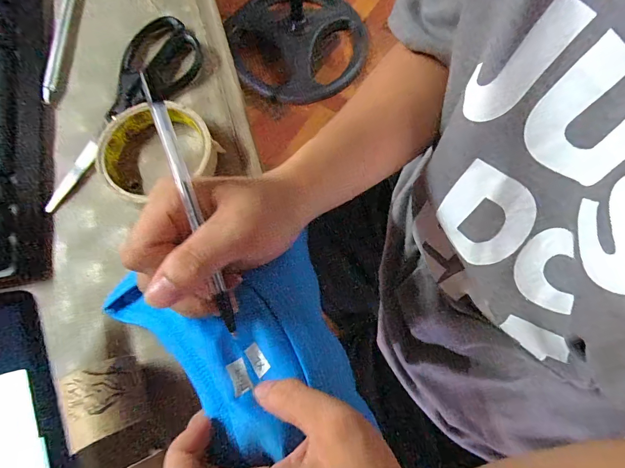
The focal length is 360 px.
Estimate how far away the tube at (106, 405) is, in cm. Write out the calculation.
Edges: (61, 416), (145, 386)
True span: about 5.4 cm
Span in pixels = sqrt((145 - 61)^2 + (416 - 386)^2) = 89 px
Distance from the camera = focal length * true span / span in pixels = 360 * 5.4 / 89 = 21.8 cm
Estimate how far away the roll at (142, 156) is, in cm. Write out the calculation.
Edges: (96, 169), (206, 123)
True span: about 9.4 cm
Span in pixels = sqrt((206 - 96)^2 + (169 - 123)^2) = 119 px
Distance from the camera = focal length * true span / span in pixels = 360 * 9.4 / 119 = 28.4 cm
